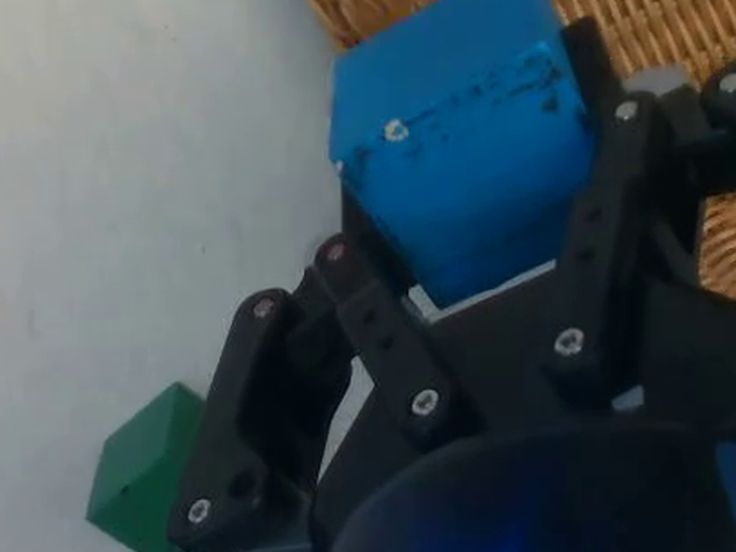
* **viewer distance to the spot at pixel [209, 182]:** 16.9 inches
* **the spot at pixel [153, 175] depth from viewpoint:** 16.8 inches
* **depth at the spot at pixel [261, 121]:** 16.4 inches
* **the spot at pixel [101, 162] depth from viewpoint:** 16.7 inches
* **distance between the spot at pixel [128, 8] and the spot at pixel [209, 182]:** 2.9 inches
* **measured depth of the spot at pixel [58, 522]:** 20.6 inches
